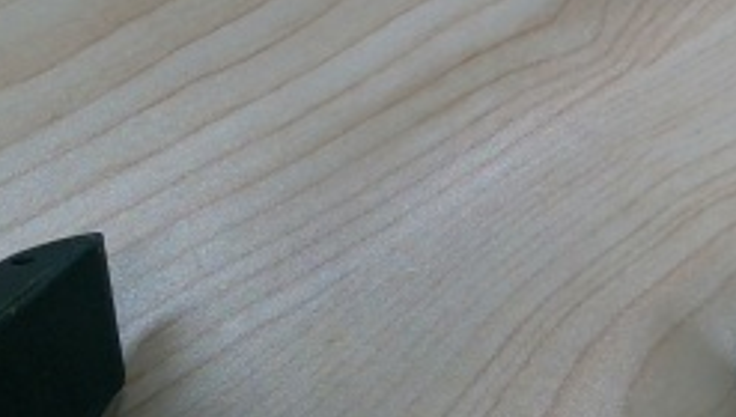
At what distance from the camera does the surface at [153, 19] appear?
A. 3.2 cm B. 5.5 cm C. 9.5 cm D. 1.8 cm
C

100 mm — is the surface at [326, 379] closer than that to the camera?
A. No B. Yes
B

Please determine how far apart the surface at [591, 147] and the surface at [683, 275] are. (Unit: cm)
2.0 cm.

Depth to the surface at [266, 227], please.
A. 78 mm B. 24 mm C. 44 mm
A

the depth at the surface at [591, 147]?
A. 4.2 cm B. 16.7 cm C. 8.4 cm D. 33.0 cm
C

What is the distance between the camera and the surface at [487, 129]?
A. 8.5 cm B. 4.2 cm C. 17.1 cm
A

